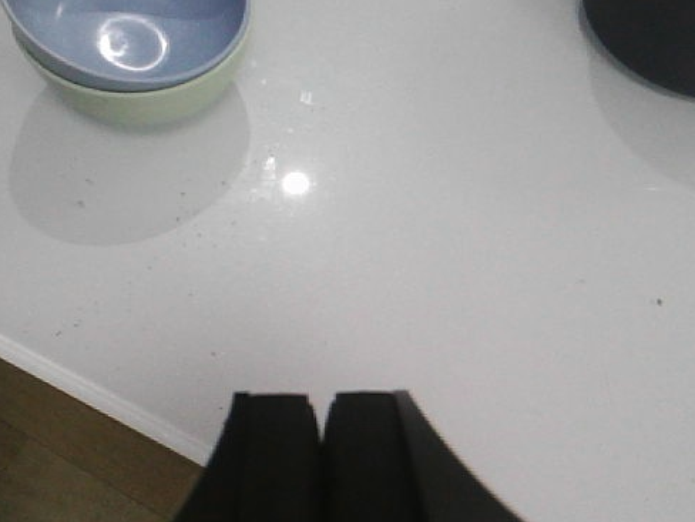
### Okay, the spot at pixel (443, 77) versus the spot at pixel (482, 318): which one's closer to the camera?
spot at pixel (482, 318)

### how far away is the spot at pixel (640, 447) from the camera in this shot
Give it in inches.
14.5

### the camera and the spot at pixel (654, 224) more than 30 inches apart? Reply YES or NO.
NO

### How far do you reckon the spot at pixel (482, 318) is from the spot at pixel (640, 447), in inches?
3.9

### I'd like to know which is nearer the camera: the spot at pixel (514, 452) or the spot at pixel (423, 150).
spot at pixel (514, 452)

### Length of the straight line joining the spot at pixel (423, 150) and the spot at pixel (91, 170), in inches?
8.0

